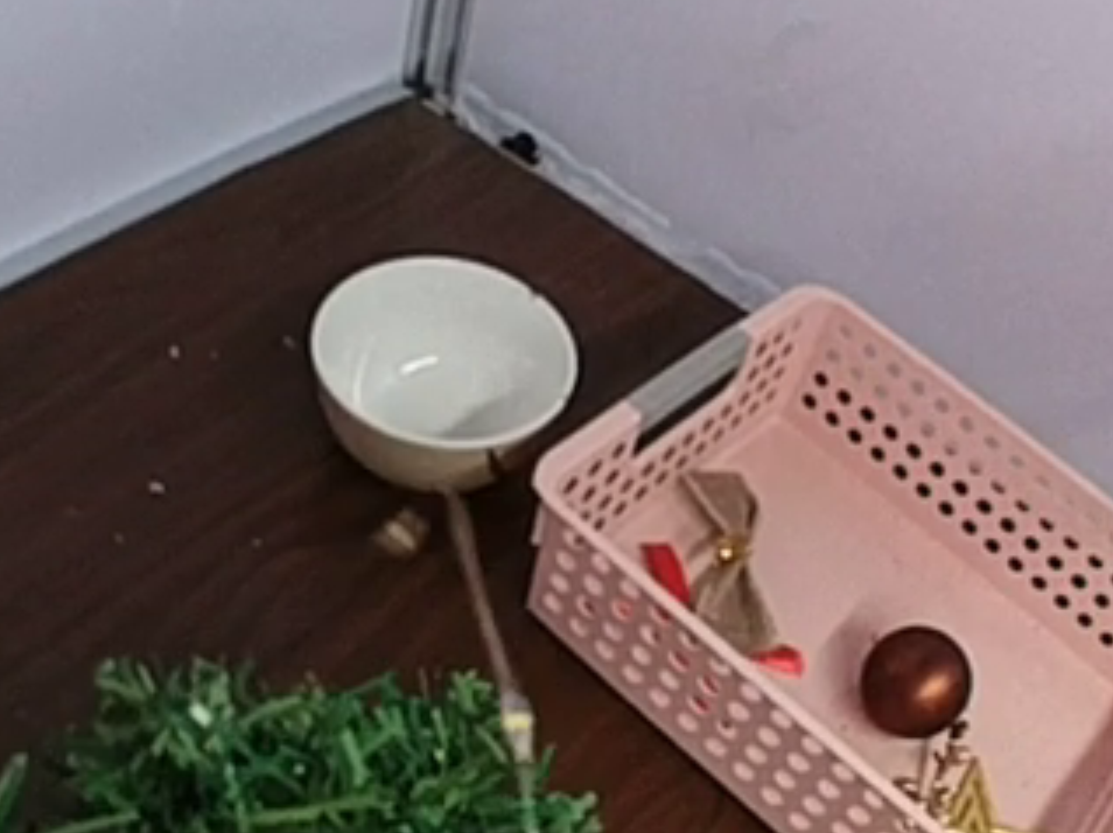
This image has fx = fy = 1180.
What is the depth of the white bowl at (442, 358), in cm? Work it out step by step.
True size ≈ 10.7 cm
Edges: (349, 278), (515, 443)
Size in the image = √((515 − 349)² + (443 − 278)²) = 234 px
Distance = focal length × true size / size in the image = 1180 × 10.7 / 234 = 54.0 cm
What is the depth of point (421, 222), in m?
0.671
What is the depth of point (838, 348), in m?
0.564
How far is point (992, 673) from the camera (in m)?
0.519
